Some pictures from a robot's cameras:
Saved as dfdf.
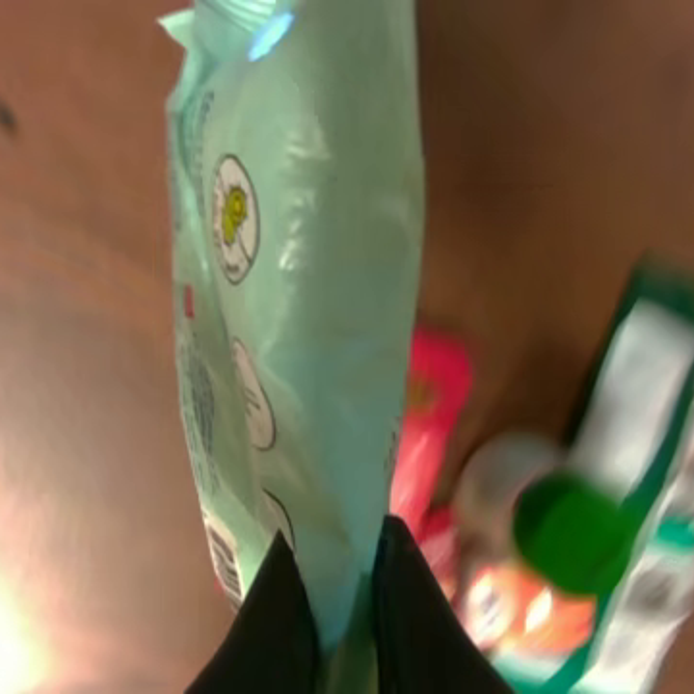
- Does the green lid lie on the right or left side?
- right
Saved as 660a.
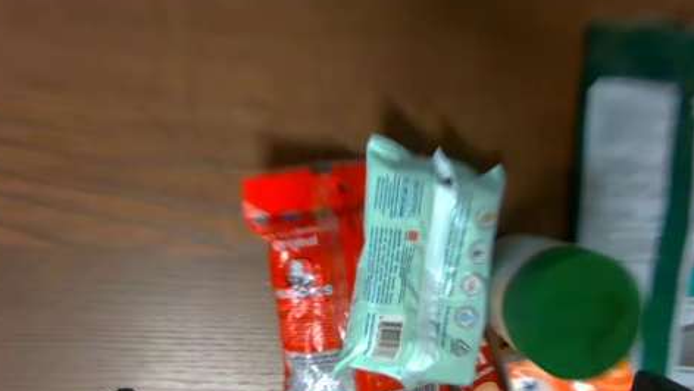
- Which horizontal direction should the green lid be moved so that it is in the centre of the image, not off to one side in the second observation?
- left
